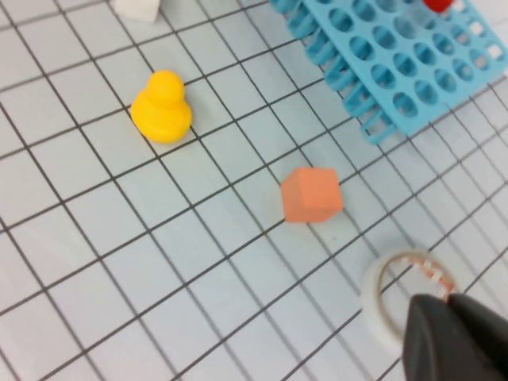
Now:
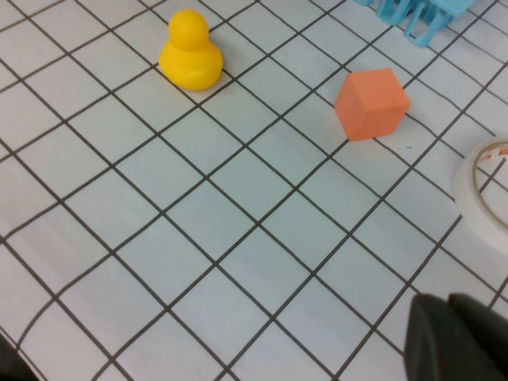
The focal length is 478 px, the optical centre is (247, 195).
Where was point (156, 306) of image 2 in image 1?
[75, 348]
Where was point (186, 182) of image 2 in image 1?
[128, 232]
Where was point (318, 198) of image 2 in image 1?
[244, 271]
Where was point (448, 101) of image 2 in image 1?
[379, 201]
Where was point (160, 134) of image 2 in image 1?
[116, 179]
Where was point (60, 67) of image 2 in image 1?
[35, 88]
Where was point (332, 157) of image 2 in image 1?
[267, 233]
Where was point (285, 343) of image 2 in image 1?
out of view
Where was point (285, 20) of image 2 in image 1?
[259, 88]
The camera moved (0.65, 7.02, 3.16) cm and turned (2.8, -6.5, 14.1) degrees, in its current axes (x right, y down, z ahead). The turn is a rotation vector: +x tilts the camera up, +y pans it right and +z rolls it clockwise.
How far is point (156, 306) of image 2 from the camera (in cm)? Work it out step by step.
Match in image 1: (75, 348)
Lens distortion: small
Corrected for the turn = (75, 348) rotated by (-2.8, 6.5, -14.1) degrees = (175, 400)
Disparity in y = 400 − 306 = 94 px
Pixels from centre = 400 − 195 = 205 px
Depth = (focal length × move down − pixels from centre × move ahead) ÷ disparity = (478 × 7.02 − 205 × 3.16) ÷ 94 = (3355.56 − 647.8) ÷ 94 = 2707.76 ÷ 94 = 28.8 cm
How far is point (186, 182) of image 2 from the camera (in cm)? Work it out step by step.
Match in image 1: (128, 232)
Lens distortion: small
Corrected for the turn = (128, 232) rotated by (-2.8, 6.5, -14.1) degrees = (198, 275)
Disparity in y = 275 − 182 = 93 px
Pixels from centre = 275 − 195 = 80 px
Depth = (focal length × move down − pixels from centre × move ahead) ÷ disparity = (478 × 7.02 − 80 × 3.16) ÷ 93 = (3355.56 − 252.8) ÷ 93 = 3102.76 ÷ 93 = 33.4 cm
